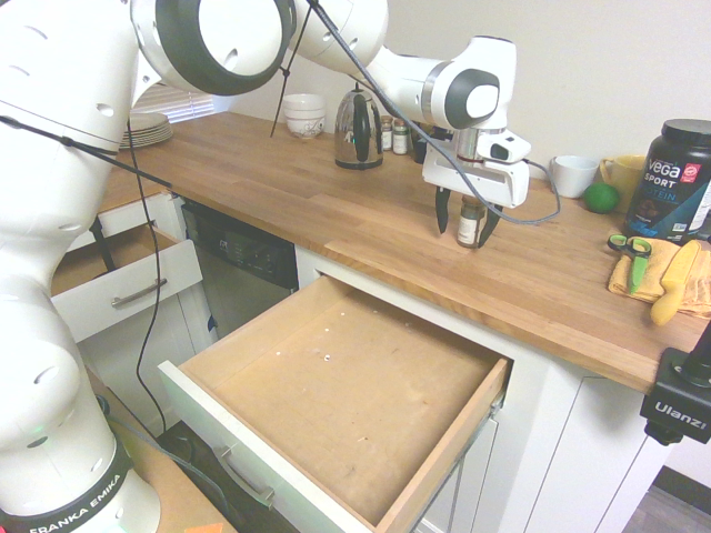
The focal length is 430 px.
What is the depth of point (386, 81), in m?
0.664
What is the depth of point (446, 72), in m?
0.616
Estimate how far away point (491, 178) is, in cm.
73.9
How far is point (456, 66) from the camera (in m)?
0.616
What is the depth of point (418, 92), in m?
0.648
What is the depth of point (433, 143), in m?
0.802
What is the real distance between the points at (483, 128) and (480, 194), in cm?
11.7
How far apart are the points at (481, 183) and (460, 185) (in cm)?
4.3
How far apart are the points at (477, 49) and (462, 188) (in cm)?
23.2
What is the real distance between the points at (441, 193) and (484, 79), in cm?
25.3
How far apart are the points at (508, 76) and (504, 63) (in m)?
0.020
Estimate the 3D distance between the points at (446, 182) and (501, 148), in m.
0.136
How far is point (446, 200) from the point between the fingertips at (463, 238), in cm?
8.2
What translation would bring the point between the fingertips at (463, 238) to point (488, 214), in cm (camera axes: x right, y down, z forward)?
2.6, -3.7, -6.9
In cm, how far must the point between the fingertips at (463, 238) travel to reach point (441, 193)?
9.7
